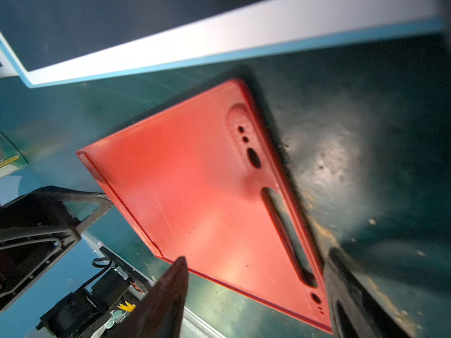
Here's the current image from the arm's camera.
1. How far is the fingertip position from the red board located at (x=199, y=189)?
about 5 cm
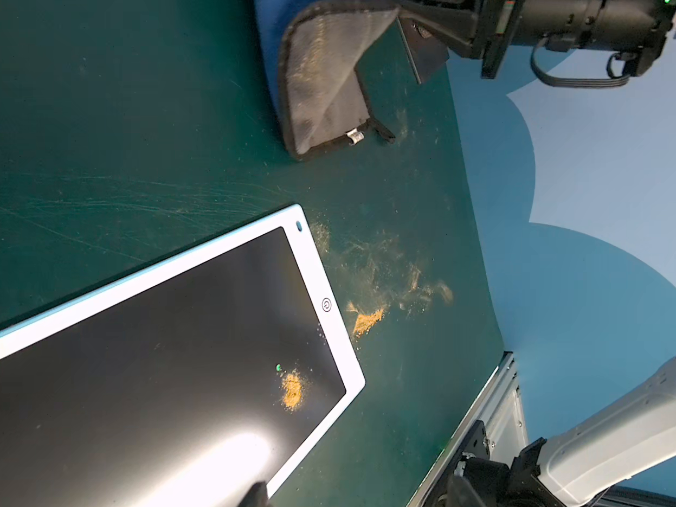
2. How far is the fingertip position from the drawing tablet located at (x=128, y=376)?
about 19 cm
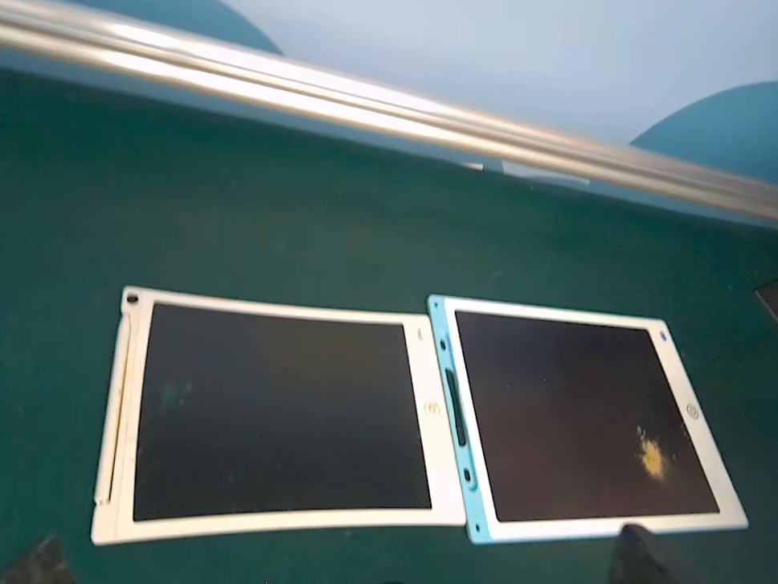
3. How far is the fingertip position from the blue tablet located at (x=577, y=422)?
about 43 cm
